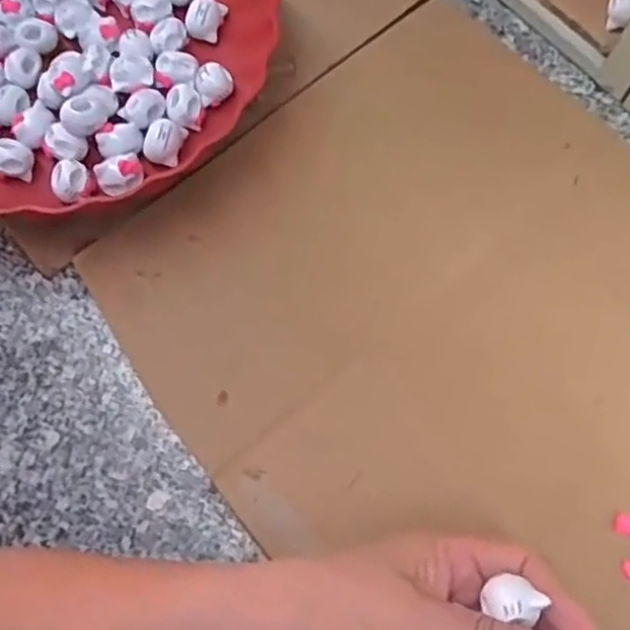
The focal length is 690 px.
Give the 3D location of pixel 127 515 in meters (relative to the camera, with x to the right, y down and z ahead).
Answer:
(-0.092, 0.097, 0.338)

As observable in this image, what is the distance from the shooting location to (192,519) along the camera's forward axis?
1.112ft

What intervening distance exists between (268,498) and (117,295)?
136 mm

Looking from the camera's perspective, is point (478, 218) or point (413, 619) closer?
point (413, 619)

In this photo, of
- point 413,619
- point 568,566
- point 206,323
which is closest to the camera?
point 413,619

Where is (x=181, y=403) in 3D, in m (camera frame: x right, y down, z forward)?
(-0.069, 0.045, 0.356)

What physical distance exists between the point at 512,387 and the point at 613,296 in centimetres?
7.5

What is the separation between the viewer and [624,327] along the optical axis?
0.374 m

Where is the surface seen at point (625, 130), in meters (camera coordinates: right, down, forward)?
(0.185, -0.111, 0.422)

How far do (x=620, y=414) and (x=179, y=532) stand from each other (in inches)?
8.83

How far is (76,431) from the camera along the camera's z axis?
352 mm

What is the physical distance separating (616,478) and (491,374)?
7.4 cm

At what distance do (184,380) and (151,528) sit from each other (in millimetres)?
74

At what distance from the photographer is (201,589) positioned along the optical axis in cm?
28.2

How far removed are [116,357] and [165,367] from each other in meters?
0.029

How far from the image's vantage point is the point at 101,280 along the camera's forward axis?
1.241 ft

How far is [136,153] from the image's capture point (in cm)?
38.8

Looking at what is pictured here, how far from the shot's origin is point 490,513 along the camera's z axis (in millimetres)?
345

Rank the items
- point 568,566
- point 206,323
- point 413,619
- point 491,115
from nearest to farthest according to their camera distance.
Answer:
point 413,619 → point 568,566 → point 206,323 → point 491,115

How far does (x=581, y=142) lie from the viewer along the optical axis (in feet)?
1.341

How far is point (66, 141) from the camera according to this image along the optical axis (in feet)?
1.261

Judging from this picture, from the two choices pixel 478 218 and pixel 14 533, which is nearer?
pixel 14 533

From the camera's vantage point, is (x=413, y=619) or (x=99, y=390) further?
(x=99, y=390)
